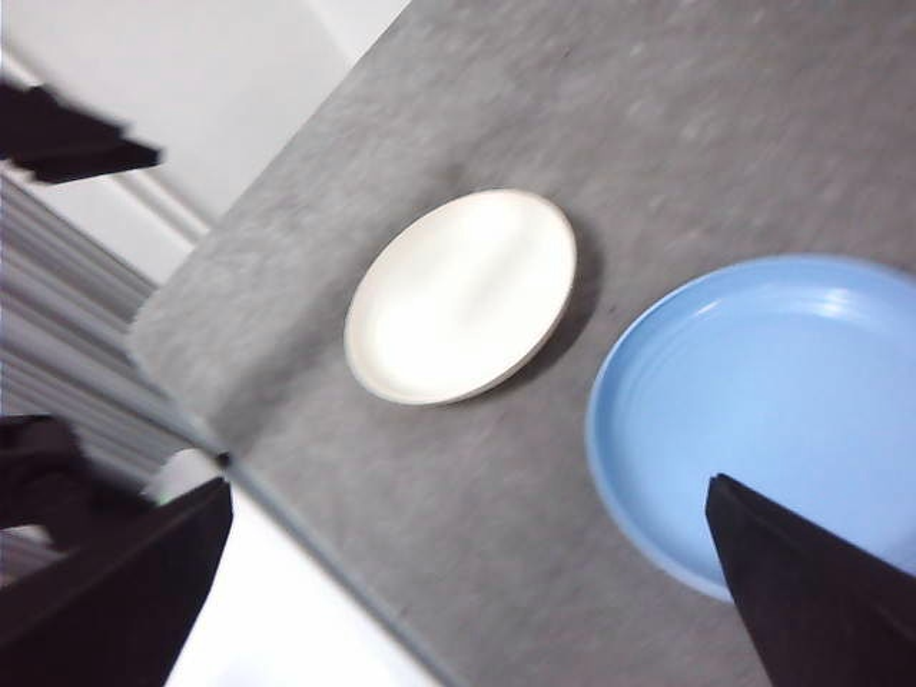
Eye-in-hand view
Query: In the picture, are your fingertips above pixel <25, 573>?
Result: yes
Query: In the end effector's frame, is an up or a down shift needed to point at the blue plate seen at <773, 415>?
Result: down
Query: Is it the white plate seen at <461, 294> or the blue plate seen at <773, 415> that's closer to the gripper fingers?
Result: the blue plate
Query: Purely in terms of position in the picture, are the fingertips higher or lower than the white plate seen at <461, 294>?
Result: lower
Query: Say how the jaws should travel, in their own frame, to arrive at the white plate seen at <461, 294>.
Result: left by 0.7 cm, down by 8.2 cm, forward by 39.9 cm
